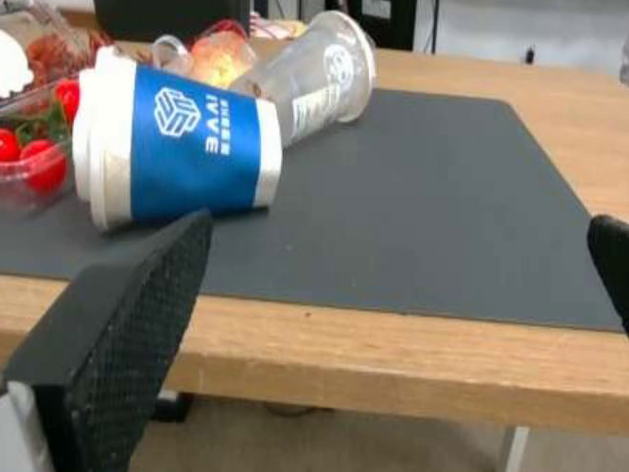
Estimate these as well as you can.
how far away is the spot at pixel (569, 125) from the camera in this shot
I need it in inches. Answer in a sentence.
The spot at pixel (569, 125) is at a depth of 19.0 inches.

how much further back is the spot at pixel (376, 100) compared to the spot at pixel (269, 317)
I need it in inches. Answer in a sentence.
Depth-wise, the spot at pixel (376, 100) exceeds the spot at pixel (269, 317) by 11.4 inches.

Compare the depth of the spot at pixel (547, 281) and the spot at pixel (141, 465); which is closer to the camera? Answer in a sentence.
The nearer to the camera, of the spot at pixel (547, 281) and the spot at pixel (141, 465), is the spot at pixel (547, 281).

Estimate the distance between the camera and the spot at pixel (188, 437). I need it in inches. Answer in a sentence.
The spot at pixel (188, 437) sits 43.9 inches from the camera.

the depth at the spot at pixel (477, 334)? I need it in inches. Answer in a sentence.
The depth of the spot at pixel (477, 334) is 9.1 inches.

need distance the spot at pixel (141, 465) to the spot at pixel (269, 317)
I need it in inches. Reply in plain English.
Straight-line distance, the spot at pixel (141, 465) to the spot at pixel (269, 317): 37.8 inches.

